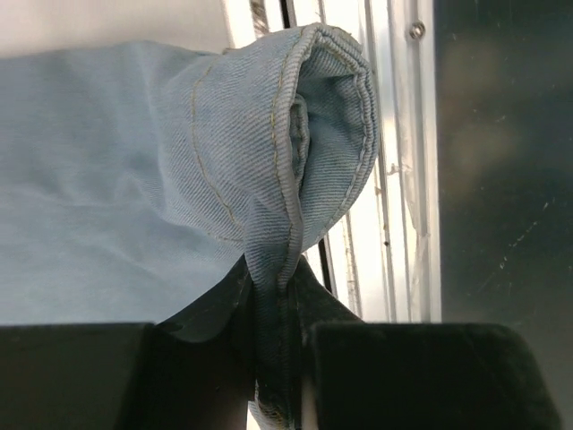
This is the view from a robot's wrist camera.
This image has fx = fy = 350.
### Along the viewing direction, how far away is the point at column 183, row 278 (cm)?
About 26.5 centimeters.

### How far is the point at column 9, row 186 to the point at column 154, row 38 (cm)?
About 15.6 centimeters.

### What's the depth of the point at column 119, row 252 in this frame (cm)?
About 26.4 centimeters.

